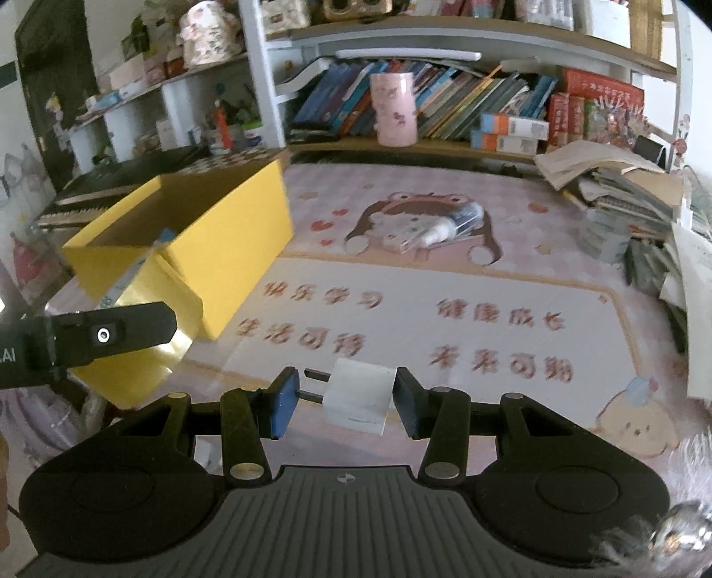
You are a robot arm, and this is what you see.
**Where in the image do you see a white plug adapter, and how far from the camera (in inches)? Write 'null' for anything that's not in the picture.**
(x=358, y=396), 4.7 inches

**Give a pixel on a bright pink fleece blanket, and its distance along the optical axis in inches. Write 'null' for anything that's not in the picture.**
null

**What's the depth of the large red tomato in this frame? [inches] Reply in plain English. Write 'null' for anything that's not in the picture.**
null

**Give the pixel coordinates of the pink cup. Write 'null' for anything that's not in the picture.**
(x=394, y=109)

